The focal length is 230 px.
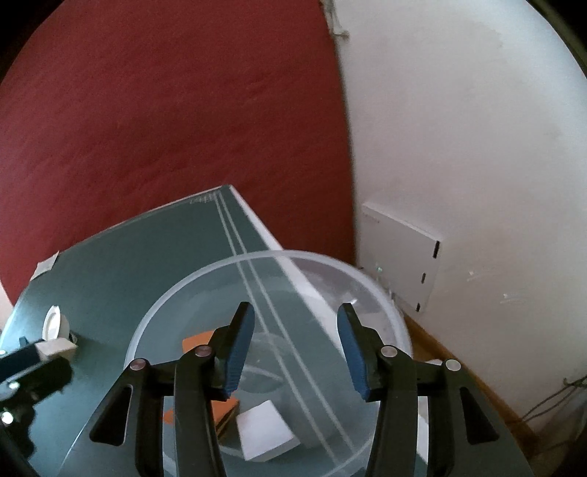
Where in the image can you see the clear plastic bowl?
(367, 284)

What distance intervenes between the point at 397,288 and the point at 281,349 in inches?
33.31

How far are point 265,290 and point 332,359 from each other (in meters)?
0.105

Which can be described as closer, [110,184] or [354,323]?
[354,323]

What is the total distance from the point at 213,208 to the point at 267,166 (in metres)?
0.316

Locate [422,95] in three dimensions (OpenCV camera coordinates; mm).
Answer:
(360, -437, 455)

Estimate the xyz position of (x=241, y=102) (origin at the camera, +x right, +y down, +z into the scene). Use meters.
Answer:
(-0.163, -0.450, 0.576)

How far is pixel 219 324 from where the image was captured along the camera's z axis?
205mm

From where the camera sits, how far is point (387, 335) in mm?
148

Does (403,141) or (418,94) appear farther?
(403,141)

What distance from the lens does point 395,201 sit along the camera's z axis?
29.25 inches

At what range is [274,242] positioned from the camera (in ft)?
1.055

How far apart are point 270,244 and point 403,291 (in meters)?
0.752

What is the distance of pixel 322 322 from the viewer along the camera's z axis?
0.648 feet

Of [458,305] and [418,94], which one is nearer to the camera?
[418,94]

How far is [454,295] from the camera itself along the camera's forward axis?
621mm

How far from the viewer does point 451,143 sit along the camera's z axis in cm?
45.4

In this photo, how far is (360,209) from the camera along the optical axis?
930 millimetres
